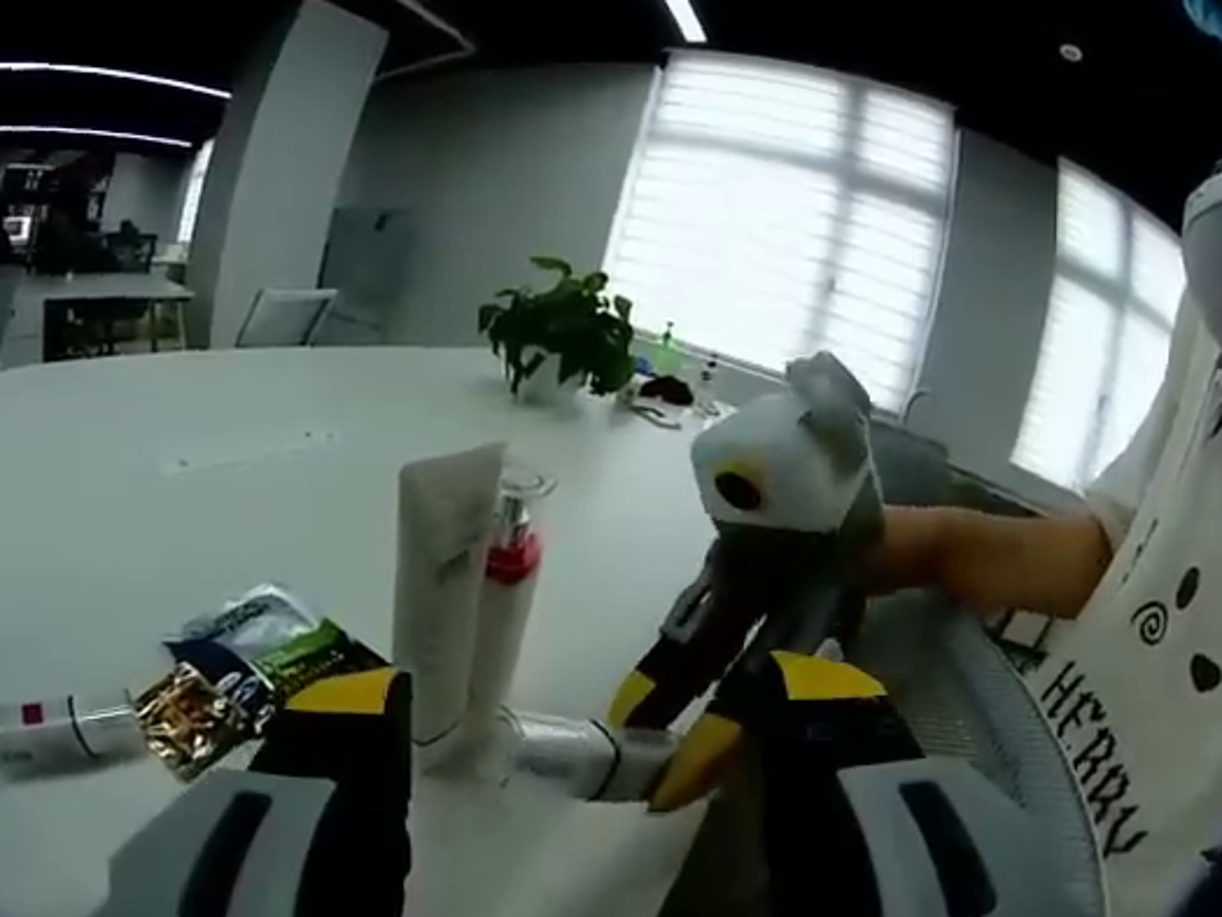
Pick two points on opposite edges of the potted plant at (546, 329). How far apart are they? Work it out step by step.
True size ≈ 35.8 cm
Edges: (479, 329), (630, 329)
Size in the image = 630 − 479 = 151 px
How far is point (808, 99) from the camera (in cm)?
199.3
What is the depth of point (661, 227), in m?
2.46
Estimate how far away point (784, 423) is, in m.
0.19
